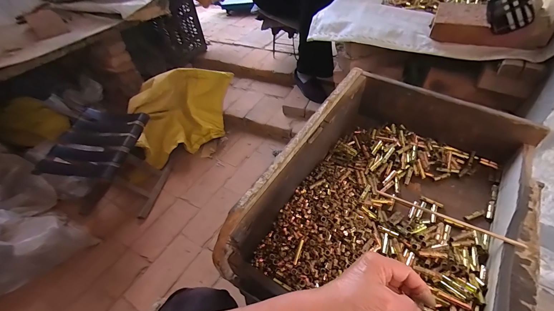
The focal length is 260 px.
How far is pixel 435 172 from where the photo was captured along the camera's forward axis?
0.535 metres

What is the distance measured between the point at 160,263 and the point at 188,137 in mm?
563

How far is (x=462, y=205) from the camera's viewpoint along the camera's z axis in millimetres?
489

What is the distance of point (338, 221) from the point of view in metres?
0.450

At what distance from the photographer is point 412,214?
18.87 inches

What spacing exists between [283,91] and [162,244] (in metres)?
0.972

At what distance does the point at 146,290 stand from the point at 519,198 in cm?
95.0

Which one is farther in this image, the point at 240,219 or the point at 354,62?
the point at 354,62

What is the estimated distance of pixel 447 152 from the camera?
55.0 centimetres

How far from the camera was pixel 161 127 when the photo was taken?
1132 millimetres

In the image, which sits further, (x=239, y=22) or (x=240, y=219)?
(x=239, y=22)

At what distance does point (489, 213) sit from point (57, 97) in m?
1.390

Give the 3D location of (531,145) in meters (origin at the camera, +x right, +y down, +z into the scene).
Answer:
(0.469, -0.019, 0.484)

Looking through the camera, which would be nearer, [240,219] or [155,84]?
[240,219]

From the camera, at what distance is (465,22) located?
635 millimetres

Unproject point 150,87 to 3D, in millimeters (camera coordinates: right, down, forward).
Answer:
(-508, -276, 1061)

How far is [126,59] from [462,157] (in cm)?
133.5

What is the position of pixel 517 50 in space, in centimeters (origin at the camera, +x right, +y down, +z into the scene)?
(57.4, -24.9, 62.7)

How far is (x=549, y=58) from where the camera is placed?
1.918 feet

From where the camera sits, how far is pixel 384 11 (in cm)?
78.7

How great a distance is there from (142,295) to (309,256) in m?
0.669

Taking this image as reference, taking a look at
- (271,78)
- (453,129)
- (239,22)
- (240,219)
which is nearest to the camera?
(240,219)

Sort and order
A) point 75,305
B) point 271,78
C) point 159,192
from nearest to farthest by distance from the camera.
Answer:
point 75,305, point 159,192, point 271,78
